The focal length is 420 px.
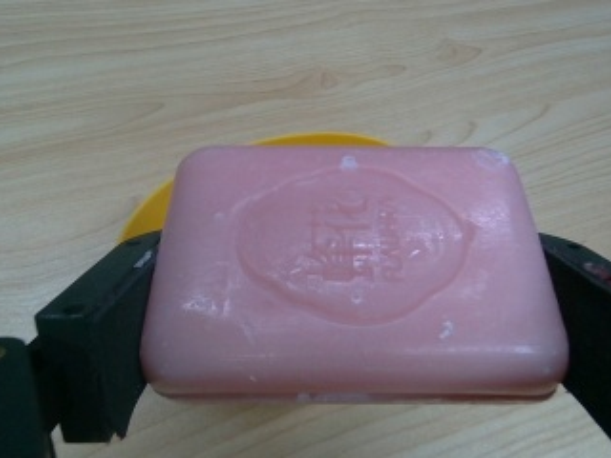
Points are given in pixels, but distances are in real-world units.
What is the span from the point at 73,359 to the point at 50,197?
0.173 metres

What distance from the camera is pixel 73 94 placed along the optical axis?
23.8 cm

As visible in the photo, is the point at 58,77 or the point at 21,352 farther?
the point at 58,77

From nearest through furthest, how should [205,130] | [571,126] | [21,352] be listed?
[21,352] → [205,130] → [571,126]

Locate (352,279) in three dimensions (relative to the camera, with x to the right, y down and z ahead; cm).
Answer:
(0.9, 0.9, 7.6)

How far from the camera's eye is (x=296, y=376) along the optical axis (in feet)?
0.229

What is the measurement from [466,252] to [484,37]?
11.85 inches

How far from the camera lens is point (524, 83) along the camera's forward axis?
29.6 centimetres

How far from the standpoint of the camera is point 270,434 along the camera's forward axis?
169mm

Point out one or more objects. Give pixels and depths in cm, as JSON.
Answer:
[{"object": "pink soap bar", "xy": [356, 273], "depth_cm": 7.7}]

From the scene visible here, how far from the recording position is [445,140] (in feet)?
0.851

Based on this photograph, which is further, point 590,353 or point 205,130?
point 205,130

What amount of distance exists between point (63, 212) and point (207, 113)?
9.5cm

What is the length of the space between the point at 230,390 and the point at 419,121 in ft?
0.761

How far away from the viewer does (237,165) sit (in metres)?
0.089

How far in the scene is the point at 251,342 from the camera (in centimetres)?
7.1

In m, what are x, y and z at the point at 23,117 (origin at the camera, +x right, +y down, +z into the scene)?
(-0.155, -0.062, 0.226)

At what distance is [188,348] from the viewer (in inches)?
2.80
